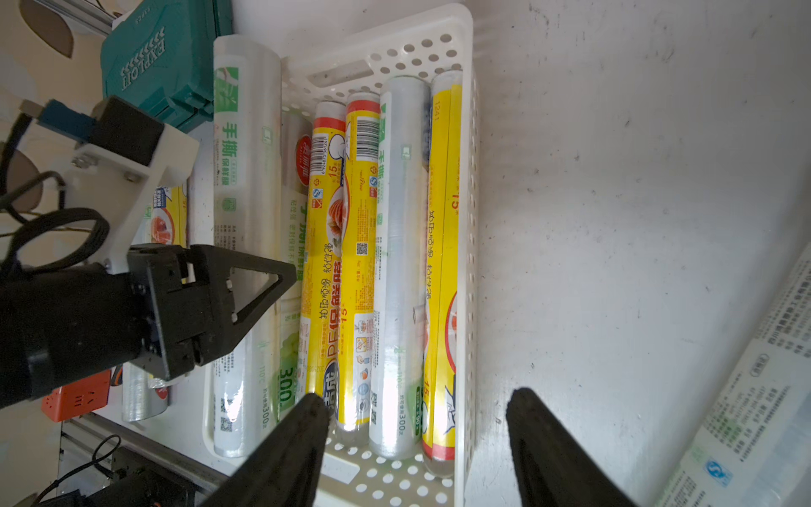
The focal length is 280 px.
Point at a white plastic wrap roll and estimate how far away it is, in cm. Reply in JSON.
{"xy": [395, 434], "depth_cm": 23.8}
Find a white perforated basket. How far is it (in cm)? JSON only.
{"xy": [423, 44], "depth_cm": 21.9}
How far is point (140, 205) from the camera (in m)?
0.184
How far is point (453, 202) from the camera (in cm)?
22.9
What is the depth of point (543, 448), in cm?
7.6
